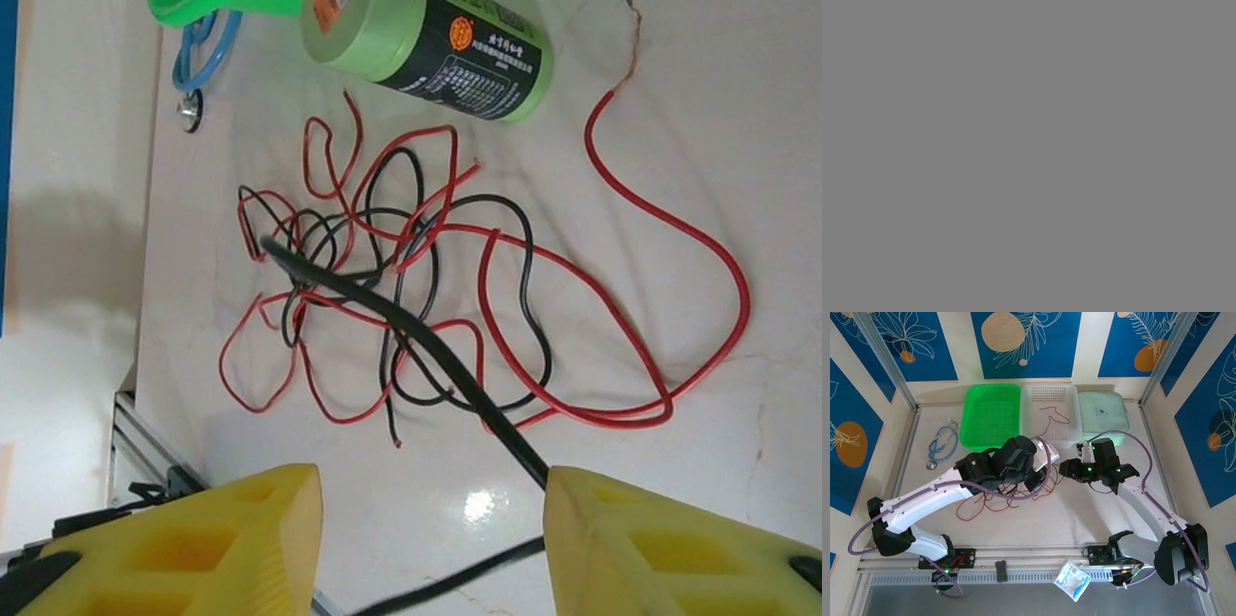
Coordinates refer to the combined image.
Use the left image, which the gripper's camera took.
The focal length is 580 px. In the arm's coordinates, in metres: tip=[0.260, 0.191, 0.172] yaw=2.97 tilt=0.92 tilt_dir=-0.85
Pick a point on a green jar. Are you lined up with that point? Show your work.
Green jar: pixel (428, 35)
Spot straight below the gripper: (753, 399)
Gap right in the image ≈ -0.085 m
Gap up in the image ≈ 0.134 m
Image right, in the arm's axes = (cos(yaw), sin(yaw)) = (cos(2.97), sin(2.97)) = (-0.985, 0.171)
Image up, in the arm's axes = (-sin(yaw), cos(yaw)) = (-0.171, -0.985)
Move = gap right * image right + gap up * image up = -0.085 * (-0.985, 0.171) + 0.134 * (-0.171, -0.985) = (0.061, -0.147) m
New position = tip + move = (0.260, 0.191) + (0.061, -0.147) = (0.321, 0.044) m
Distance to move = sqrt(0.061^2 + (-0.147)^2) = 0.159 m
Lined up (within 0.02 m)? 0.159 >= 0.02, so no
